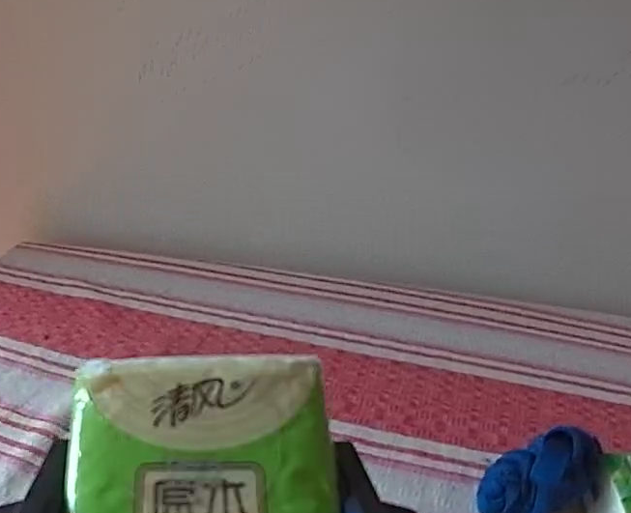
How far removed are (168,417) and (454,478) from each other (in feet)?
0.508

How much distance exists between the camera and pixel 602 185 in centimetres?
31.5

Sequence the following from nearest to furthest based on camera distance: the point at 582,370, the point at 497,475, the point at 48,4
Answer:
the point at 497,475, the point at 582,370, the point at 48,4

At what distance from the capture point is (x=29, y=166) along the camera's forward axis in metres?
0.389

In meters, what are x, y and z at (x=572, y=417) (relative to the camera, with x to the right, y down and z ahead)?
(0.123, 0.071, 0.251)

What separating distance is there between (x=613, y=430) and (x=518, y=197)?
0.470 ft

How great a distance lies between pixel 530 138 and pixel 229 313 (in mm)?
196

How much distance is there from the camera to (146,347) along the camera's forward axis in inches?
11.25

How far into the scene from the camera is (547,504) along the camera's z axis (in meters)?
0.177

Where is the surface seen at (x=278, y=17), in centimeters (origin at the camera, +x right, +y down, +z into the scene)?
(-1.6, -13.5, 31.6)

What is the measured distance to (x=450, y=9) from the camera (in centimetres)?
29.5

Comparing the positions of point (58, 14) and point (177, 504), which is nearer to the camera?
point (177, 504)

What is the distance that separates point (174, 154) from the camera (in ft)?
1.195

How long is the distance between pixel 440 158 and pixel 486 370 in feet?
0.399

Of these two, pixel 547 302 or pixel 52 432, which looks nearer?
pixel 52 432

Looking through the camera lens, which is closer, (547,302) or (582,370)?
(582,370)

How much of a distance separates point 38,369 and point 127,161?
0.533 feet

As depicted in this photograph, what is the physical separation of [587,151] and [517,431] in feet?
0.542

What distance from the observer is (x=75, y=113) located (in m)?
0.364

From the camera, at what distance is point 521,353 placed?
29.8 centimetres

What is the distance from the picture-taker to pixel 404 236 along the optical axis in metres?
0.357

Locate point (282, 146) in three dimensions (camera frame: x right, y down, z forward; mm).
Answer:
(-18, -66, 349)

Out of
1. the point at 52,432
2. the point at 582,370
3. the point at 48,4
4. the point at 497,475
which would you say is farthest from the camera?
the point at 48,4
